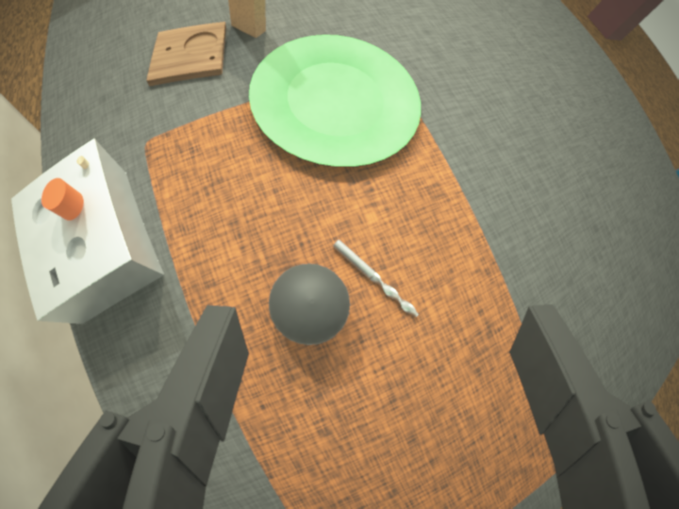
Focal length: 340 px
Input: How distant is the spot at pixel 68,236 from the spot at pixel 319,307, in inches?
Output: 8.5 inches
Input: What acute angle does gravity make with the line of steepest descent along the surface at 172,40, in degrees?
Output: 90°
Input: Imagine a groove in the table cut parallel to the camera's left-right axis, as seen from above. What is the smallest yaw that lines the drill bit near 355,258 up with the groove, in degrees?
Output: 41°
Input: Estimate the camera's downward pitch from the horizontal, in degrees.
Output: 75°
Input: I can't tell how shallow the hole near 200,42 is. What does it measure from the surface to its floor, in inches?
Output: 0.2 inches
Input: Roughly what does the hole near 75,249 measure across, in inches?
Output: 0.9 inches
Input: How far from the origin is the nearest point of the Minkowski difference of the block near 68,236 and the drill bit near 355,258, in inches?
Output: 6.5 inches
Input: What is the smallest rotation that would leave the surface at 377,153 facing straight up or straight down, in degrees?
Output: 11°
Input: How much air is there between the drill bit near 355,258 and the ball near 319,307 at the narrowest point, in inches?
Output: 1.2 inches
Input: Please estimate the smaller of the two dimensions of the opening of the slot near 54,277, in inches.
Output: 0.3 inches
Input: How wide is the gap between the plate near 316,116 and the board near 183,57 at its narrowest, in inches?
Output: 1.7 inches
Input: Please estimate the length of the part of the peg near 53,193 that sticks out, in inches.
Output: 1.1 inches
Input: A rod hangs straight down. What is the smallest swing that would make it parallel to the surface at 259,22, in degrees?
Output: 0°
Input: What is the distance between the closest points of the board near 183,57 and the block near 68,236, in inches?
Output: 4.7 inches
